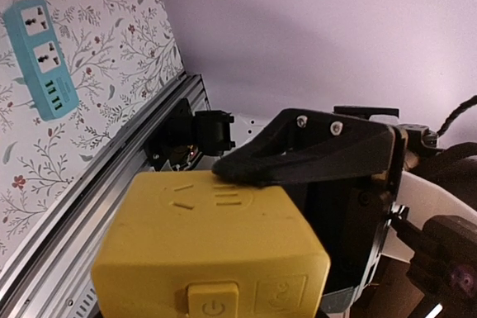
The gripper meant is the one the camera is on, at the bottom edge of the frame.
| tool-frame up/down offset to the teal power strip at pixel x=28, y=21 | 13.5 centimetres up. |
| sideways alignment to the teal power strip | 21.4 centimetres left. |
| the teal power strip approach depth from the gripper tips | 23.6 centimetres. |
